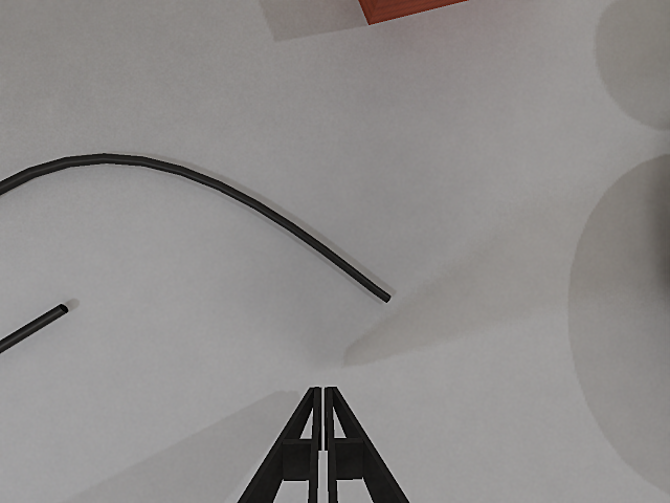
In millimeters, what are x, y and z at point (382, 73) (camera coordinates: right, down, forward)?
(22, -81, 145)

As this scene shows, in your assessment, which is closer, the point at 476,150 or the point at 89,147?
the point at 89,147

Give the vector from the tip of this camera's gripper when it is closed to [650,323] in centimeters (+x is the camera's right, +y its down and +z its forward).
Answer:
(16.4, -1.5, 4.9)

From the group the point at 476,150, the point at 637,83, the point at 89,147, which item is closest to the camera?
the point at 89,147

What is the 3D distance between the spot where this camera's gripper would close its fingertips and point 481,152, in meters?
0.128

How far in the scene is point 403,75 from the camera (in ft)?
0.483

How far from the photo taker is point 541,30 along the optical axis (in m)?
0.165

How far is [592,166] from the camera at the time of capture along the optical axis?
0.537 ft

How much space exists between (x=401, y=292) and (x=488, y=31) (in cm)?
13.7

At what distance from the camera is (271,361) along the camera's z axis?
125mm

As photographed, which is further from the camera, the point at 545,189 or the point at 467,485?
the point at 545,189

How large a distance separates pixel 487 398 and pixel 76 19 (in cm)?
22.7

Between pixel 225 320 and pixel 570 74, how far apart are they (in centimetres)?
20.7

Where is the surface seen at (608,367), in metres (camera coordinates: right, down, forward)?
(0.133, 0.056, 0.155)

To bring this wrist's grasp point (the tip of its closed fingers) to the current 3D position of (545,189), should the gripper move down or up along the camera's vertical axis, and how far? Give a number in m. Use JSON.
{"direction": "up", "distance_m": 0.082}

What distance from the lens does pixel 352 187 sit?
138mm

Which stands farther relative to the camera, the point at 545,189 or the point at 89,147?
the point at 545,189

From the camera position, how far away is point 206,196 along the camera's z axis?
0.126 m

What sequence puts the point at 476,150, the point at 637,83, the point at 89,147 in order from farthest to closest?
the point at 637,83, the point at 476,150, the point at 89,147

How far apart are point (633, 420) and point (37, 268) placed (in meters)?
0.265

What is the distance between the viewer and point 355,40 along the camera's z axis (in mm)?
144

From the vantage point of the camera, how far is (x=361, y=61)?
0.144 metres

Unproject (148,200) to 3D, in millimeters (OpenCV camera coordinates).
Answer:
(-71, -19, 122)

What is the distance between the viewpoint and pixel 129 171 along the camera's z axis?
0.398ft

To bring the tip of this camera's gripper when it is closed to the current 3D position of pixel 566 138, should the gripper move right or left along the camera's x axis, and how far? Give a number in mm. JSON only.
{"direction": "right", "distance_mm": 122}

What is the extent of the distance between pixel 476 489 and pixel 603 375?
0.082 metres

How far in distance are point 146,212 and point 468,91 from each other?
152mm
